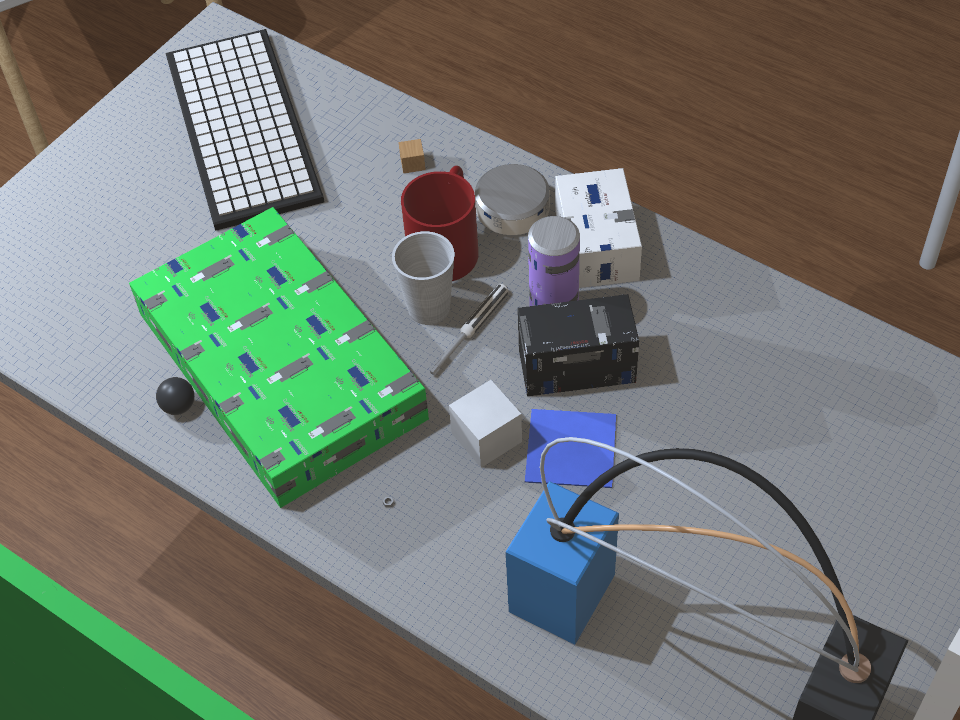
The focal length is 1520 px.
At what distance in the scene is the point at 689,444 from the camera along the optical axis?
1.555 meters

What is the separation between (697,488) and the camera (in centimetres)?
152.4

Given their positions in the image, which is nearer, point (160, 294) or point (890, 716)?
point (890, 716)

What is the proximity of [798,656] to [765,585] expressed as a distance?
3.05 inches

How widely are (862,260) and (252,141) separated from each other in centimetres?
130.9

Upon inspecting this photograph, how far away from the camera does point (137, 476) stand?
2.498 metres

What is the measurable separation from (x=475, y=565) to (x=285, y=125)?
24.88 inches

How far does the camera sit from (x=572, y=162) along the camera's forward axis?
286.7 cm

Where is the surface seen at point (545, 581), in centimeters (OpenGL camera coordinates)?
(5.8, -19.8, -135.7)

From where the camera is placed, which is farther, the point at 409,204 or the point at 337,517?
the point at 409,204

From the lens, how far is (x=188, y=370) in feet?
5.208

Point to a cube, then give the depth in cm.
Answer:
(485,423), 151.7 cm

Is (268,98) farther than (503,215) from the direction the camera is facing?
Yes

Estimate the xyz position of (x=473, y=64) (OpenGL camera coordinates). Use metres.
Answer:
(-0.013, 0.590, -3.032)

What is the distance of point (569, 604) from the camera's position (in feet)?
4.485

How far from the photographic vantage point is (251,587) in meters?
2.371

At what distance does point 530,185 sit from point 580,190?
6.9 cm

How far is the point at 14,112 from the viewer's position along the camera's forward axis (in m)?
3.005
